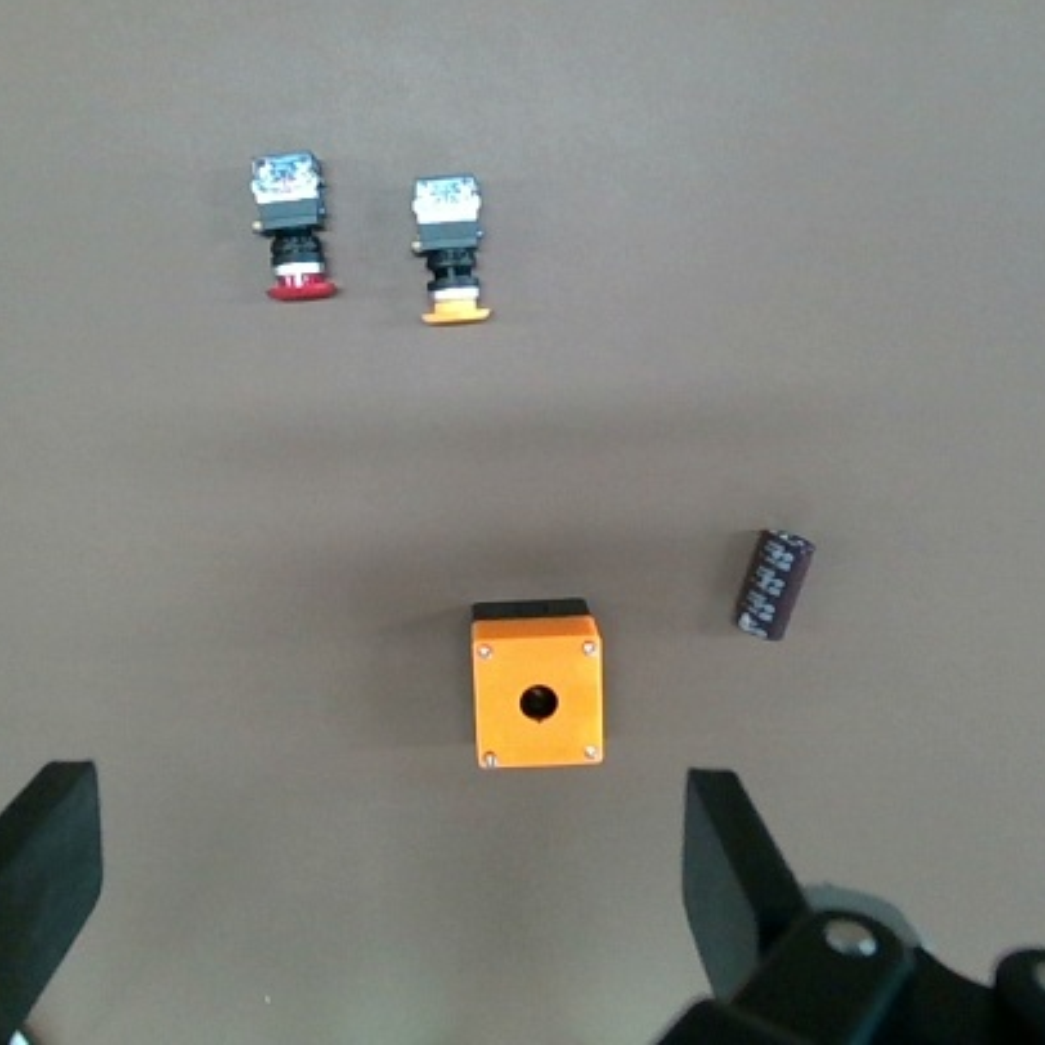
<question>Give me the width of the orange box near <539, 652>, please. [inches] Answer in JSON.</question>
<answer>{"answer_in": 2.8}</answer>
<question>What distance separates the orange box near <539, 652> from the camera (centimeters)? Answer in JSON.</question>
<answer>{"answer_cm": 56.1}</answer>
